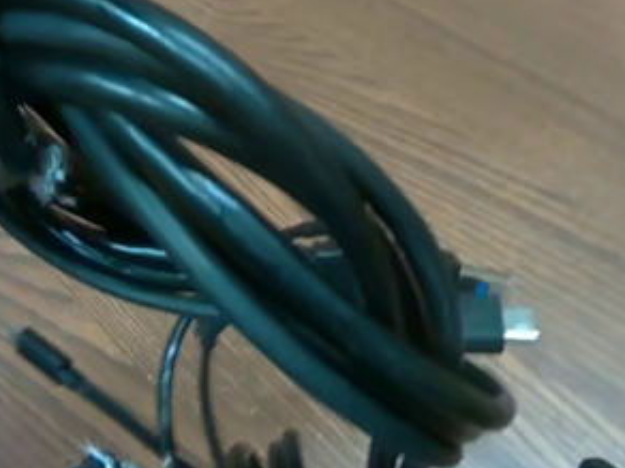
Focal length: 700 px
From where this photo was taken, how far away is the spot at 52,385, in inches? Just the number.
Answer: 17.1
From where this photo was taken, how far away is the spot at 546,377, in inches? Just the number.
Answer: 15.9
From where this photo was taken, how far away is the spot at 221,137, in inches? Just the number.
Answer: 3.0
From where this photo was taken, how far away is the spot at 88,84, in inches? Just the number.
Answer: 2.9
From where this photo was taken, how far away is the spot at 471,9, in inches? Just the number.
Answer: 24.0
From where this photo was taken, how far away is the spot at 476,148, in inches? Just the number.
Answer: 20.2
